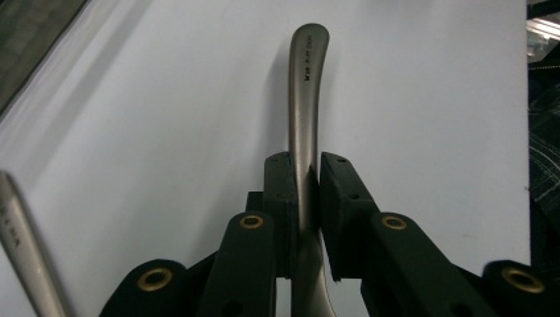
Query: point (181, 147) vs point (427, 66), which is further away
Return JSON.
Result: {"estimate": "point (427, 66)"}
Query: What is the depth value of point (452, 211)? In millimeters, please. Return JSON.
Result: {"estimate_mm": 141}
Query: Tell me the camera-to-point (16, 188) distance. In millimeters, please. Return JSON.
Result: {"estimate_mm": 127}
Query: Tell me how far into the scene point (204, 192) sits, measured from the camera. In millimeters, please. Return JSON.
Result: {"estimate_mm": 134}
